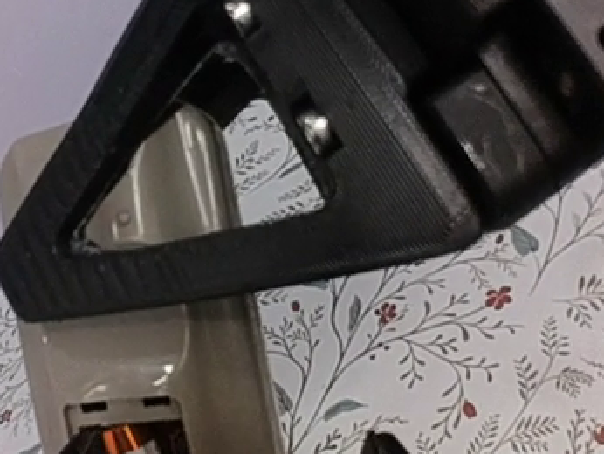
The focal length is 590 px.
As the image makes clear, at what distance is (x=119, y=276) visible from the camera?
9.3 centimetres

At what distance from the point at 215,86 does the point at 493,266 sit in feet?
1.027

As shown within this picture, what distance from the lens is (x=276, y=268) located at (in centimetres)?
8.6

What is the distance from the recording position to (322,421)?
355 millimetres

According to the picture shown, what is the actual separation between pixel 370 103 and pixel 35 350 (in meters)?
0.079

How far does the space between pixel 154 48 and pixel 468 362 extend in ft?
1.014

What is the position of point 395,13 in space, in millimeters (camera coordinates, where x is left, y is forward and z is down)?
(-13, 78, -29)

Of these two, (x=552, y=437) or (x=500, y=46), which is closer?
(x=500, y=46)

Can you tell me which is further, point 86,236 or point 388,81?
point 86,236

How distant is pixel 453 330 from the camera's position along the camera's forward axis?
369mm

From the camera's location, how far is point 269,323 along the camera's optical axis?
1.392 feet

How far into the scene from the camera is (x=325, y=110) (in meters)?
0.080

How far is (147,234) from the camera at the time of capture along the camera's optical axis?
0.334 feet

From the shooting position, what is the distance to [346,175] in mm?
80

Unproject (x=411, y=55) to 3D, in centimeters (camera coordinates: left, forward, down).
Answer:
(-1.5, 7.8, -2.3)

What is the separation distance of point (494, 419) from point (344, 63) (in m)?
0.292

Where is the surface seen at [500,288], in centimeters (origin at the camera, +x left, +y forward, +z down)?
(-12.9, 37.6, 4.2)

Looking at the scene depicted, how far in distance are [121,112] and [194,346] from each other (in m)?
0.042

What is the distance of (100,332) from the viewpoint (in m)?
0.103

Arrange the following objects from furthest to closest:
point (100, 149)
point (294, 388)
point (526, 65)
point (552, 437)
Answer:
point (294, 388)
point (552, 437)
point (100, 149)
point (526, 65)

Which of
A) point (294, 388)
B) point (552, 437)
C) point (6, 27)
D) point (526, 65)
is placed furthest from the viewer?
point (6, 27)

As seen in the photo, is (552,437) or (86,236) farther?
(552,437)
